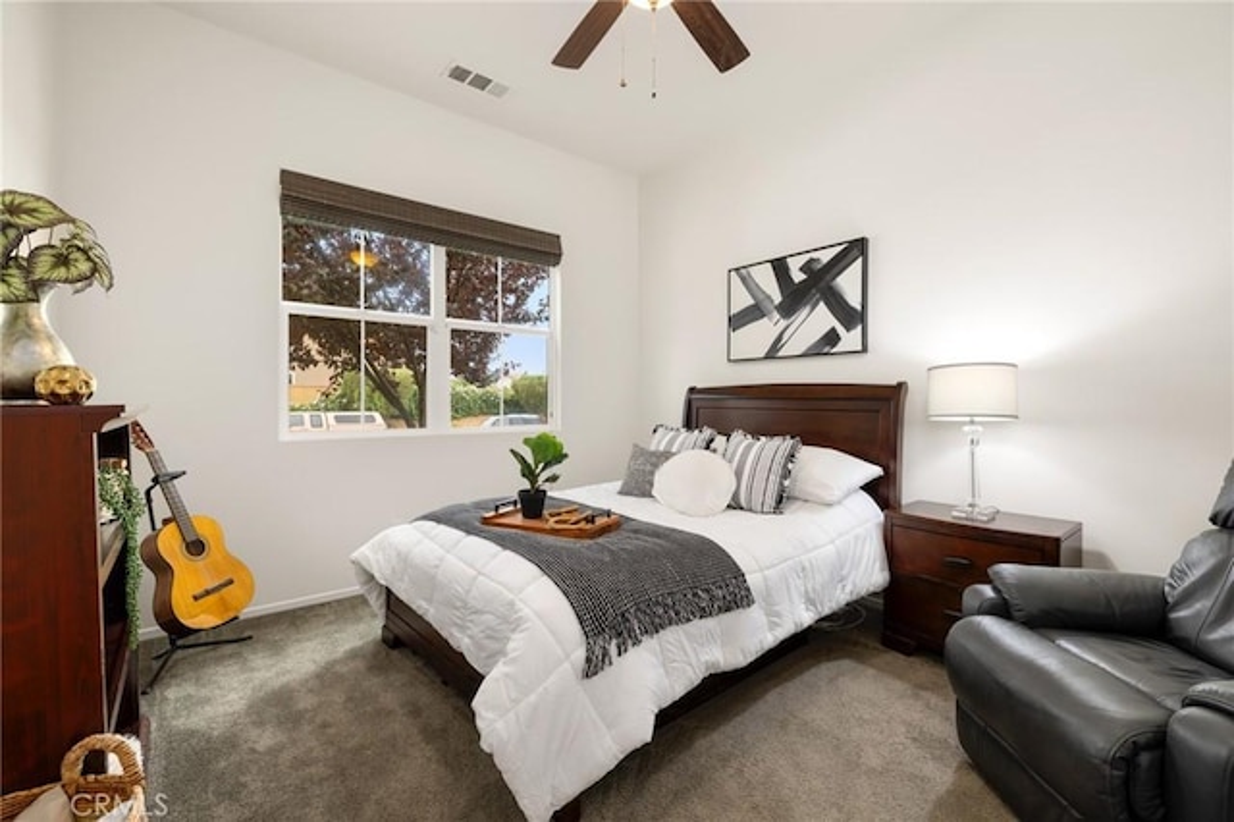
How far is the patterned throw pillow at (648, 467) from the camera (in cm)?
299.0
